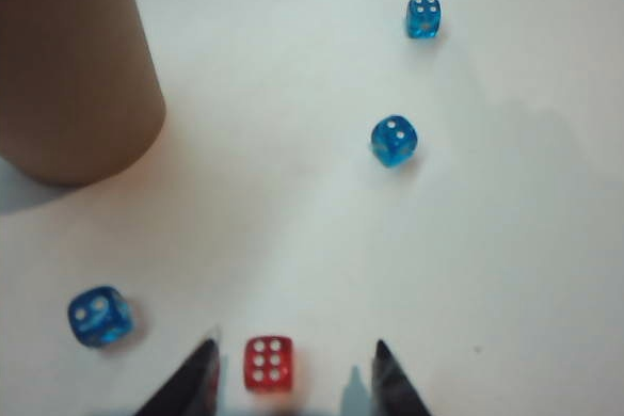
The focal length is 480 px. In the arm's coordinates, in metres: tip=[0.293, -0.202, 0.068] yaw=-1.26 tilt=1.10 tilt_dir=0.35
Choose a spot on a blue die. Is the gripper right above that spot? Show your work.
Blue die: pixel (100, 319)
Where the gripper would land: (315, 392)
Gap right in the picture ≈ -0.054 m
Gap up in the picture ≈ 0.014 m
Picture right, in the arm's axes = (cos(yaw), sin(yaw)) = (cos(-1.26), sin(-1.26)) = (0.306, -0.952)
Picture up, in the arm's axes = (-sin(yaw), cos(yaw)) = (0.952, 0.306)
Move = gap right · picture right + gap up · picture up = -0.054 · (0.306, -0.952) + 0.014 · (0.952, 0.306) = (-0.003, 0.056) m
New position = tip + move = (0.293, -0.202) + (-0.003, 0.056) = (0.290, -0.146) m
Distance to move = √((-0.003)² + 0.056²) = 0.056 m
Lined up (within 0.02 m)? 0.056 ≥ 0.02, so no
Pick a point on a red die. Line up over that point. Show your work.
Red die: pixel (269, 355)
Where the gripper would land: (315, 392)
Gap right in the picture ≈ -0.011 m
Gap up in the picture ≈ 0.007 m
Picture right, in the arm's axes = (cos(yaw), sin(yaw)) = (cos(-1.26), sin(-1.26)) = (0.306, -0.952)
Picture up, in the arm's axes = (-sin(yaw), cos(yaw)) = (0.952, 0.306)
Move = gap right · picture right + gap up · picture up = -0.011 · (0.306, -0.952) + 0.007 · (0.952, 0.306) = (0.003, 0.013) m
New position = tip + move = (0.293, -0.202) + (0.003, 0.013) = (0.296, -0.189) m
Distance to move = √(0.003² + 0.013²) = 0.013 m
Lined up already (within 0.02 m)? 0.013 < 0.02, so yes
